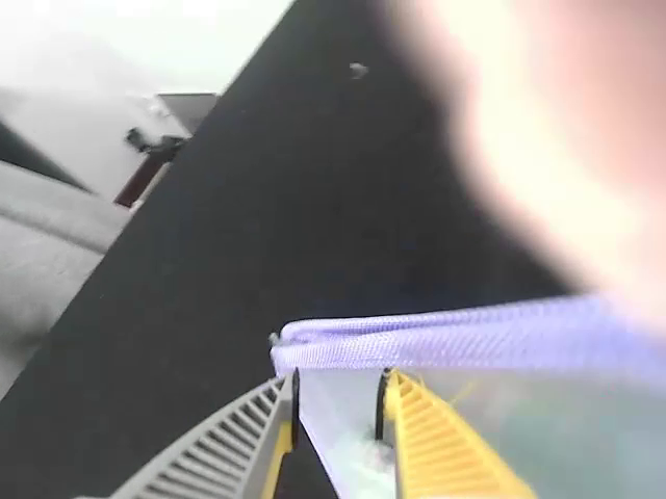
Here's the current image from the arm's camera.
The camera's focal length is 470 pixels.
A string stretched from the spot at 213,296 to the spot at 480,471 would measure 0.310 meters.
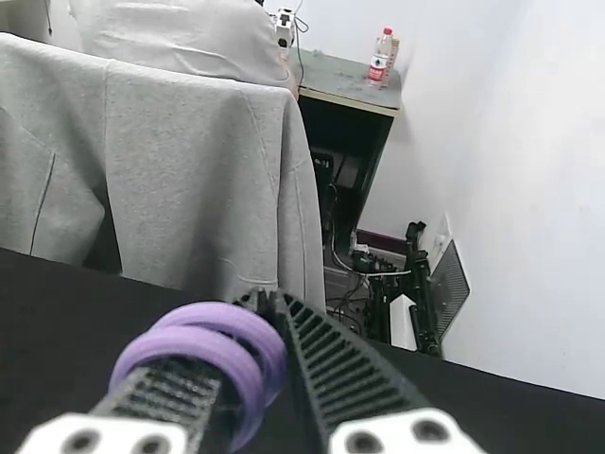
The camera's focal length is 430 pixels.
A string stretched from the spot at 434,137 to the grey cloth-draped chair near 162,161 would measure 1.279 meters.
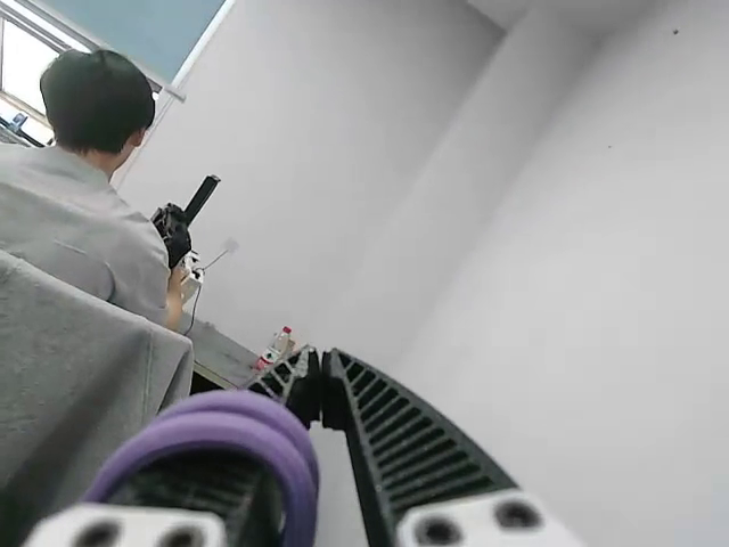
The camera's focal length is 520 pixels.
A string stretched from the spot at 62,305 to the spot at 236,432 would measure 0.646 meters.
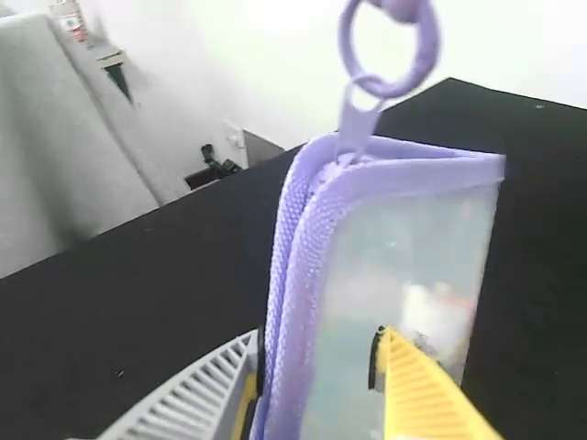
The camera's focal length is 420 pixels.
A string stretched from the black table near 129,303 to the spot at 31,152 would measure 0.299 meters.
